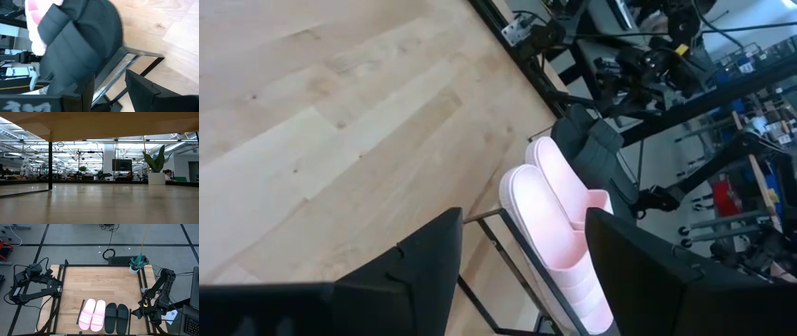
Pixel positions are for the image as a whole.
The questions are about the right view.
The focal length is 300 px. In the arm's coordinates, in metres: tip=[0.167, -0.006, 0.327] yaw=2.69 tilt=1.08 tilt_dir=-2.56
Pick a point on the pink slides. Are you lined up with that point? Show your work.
Pink slides: pixel (559, 215)
Where the gripper would land, going straight down: (290, 299)
Offset right in the picture ~ 0.256 m
Offset up in the picture ~ 0.115 m
Picture right, in the arm's axes = (cos(yaw), sin(yaw)) = (cos(2.69), sin(2.69)) = (-0.900, 0.436)
Picture up, in the arm's axes = (-sin(yaw), cos(yaw)) = (-0.436, -0.900)
Move = offset right * picture right + offset up * picture up = 0.256 * (-0.900, 0.436) + 0.115 * (-0.436, -0.900) = (-0.281, 0.008) m
New position = tip + move = (0.167, -0.006) + (-0.281, 0.008) = (-0.114, 0.002) m
Distance to move = sqrt((-0.281)**2 + 0.008**2) = 0.281 m
Lined up (within 0.02 m)? 0.281 >= 0.02, so no
